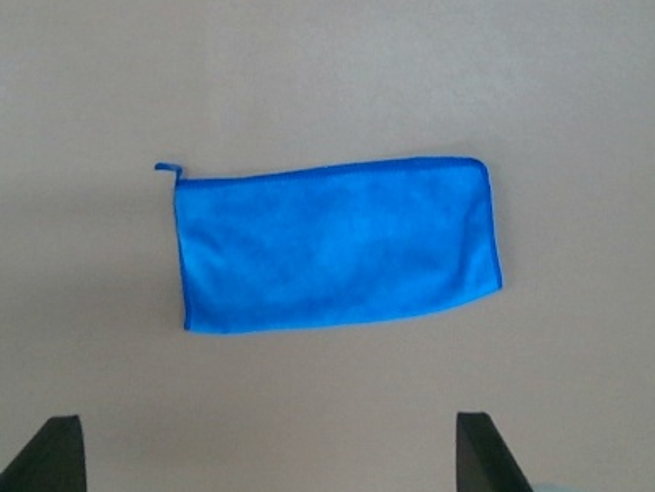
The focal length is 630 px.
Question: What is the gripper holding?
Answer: Nothing

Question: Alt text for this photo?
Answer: A folded blue cloth lies on a plain surface, with two dark gripper fingers at the bottom edge.

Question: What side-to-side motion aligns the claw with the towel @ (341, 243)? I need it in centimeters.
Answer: right 4.2 cm

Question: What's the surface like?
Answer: It's a plain, smooth, greyish-beige surface.

